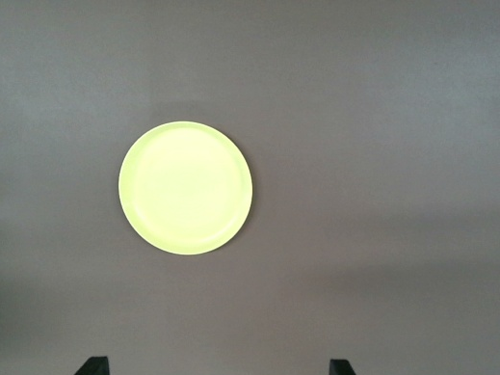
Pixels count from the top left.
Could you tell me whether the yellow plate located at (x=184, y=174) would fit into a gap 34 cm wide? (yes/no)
yes
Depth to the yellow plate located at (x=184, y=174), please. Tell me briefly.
Maybe 52.0 cm.
